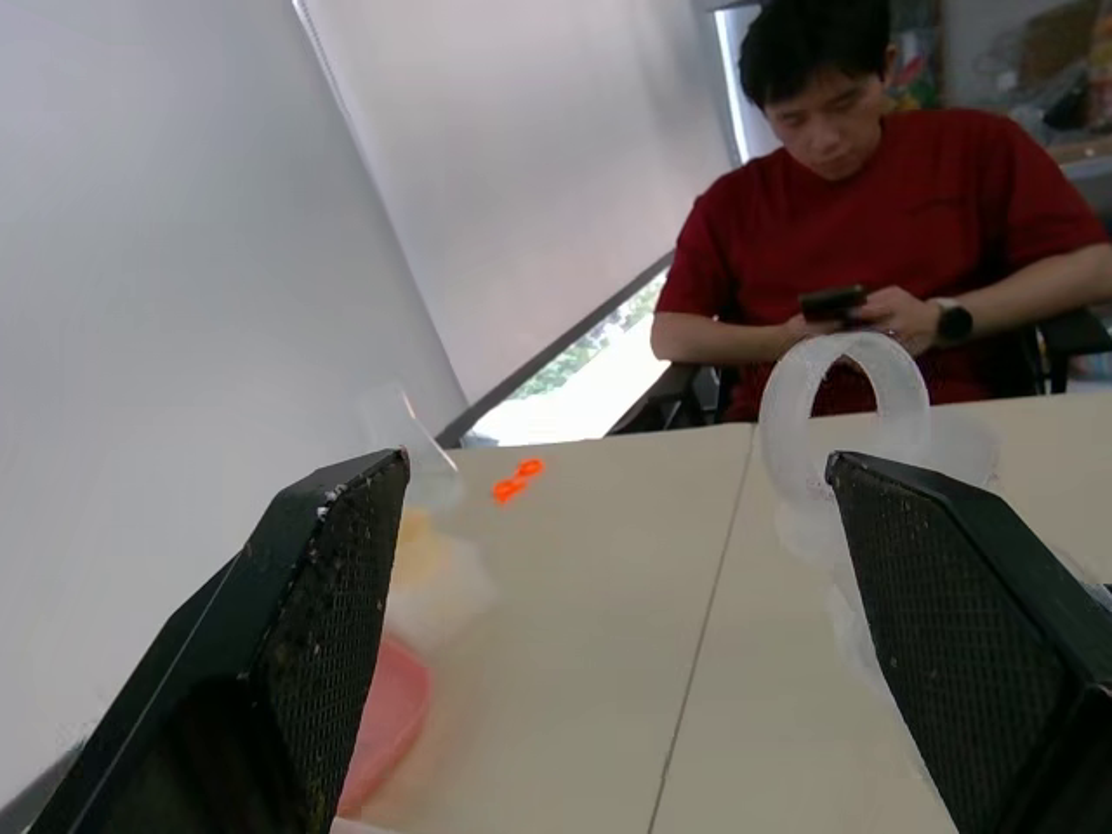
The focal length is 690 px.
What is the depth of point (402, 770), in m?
0.385
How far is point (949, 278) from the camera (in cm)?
92.9
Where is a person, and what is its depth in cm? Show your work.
Pixel: (869, 228)
Edge pixels: (737, 372), (976, 110)
Size in the image = sqrt((976 - 737)^2 + (372 - 110)^2) = 355 px
Physical size: about 48.3 cm
Distance = focal length * physical size / size in the image = 690 * 48.3 / 355 = 93.9 cm
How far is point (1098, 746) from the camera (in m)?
0.056
